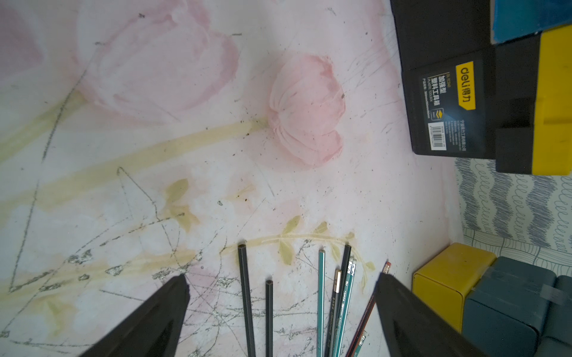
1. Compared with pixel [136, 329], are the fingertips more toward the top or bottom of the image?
top
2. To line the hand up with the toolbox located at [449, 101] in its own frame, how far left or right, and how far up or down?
22.2 cm right and 4.8 cm up
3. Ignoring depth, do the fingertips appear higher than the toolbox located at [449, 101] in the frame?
no
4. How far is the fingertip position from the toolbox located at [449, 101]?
approx. 31.3 cm
